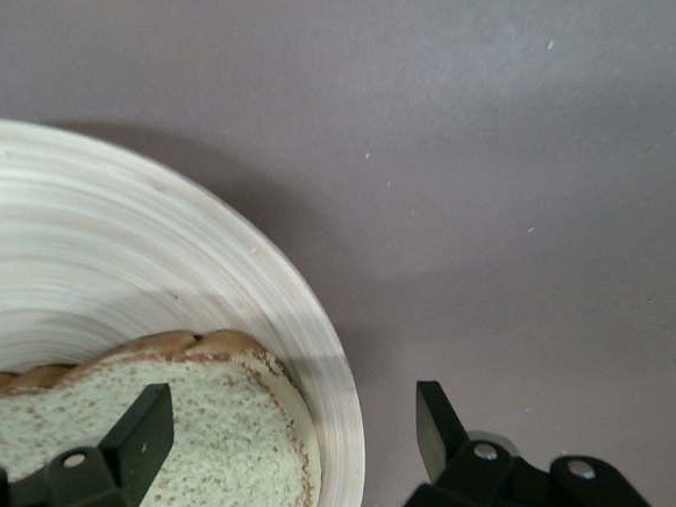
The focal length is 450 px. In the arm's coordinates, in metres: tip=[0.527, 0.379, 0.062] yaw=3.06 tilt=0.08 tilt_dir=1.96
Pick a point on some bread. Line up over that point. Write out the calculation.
Bread: pixel (244, 449)
Spot straight below the gripper: (295, 354)
Offset right in the image ≈ -0.023 m
Offset up in the image ≈ -0.038 m
Image right, in the arm's axes = (cos(yaw), sin(yaw)) = (cos(3.06), sin(3.06)) = (-0.997, 0.082)
Image up, in the arm's axes = (-sin(yaw), cos(yaw)) = (-0.082, -0.997)
Move = offset right × image right + offset up × image up = -0.023 × (-0.997, 0.082) + (-0.038) × (-0.082, -0.997) = (0.026, 0.036) m
Goal = tip + move = (0.527, 0.379) + (0.026, 0.036) = (0.553, 0.415) m
Length of the move = √(0.026² + 0.036²) = 0.044 m
Lined up before the move (within 0.02 m)? 0.044 ≥ 0.02, so no
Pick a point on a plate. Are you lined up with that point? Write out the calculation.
Plate: pixel (86, 250)
Spot straight below the gripper: (295, 354)
Offset right in the image ≈ -0.087 m
Offset up in the image ≈ 0.047 m
Image right, in the arm's axes = (cos(yaw), sin(yaw)) = (cos(3.06), sin(3.06)) = (-0.997, 0.082)
Image up, in the arm's axes = (-sin(yaw), cos(yaw)) = (-0.082, -0.997)
Move = offset right × image right + offset up × image up = -0.087 × (-0.997, 0.082) + 0.047 × (-0.082, -0.997) = (0.083, -0.054) m
Goal = tip + move = (0.527, 0.379) + (0.083, -0.054) = (0.610, 0.325) m
Length of the move = √(0.083² + (-0.054)²) = 0.099 m
Lined up (within 0.02 m)? 0.099 ≥ 0.02, so no
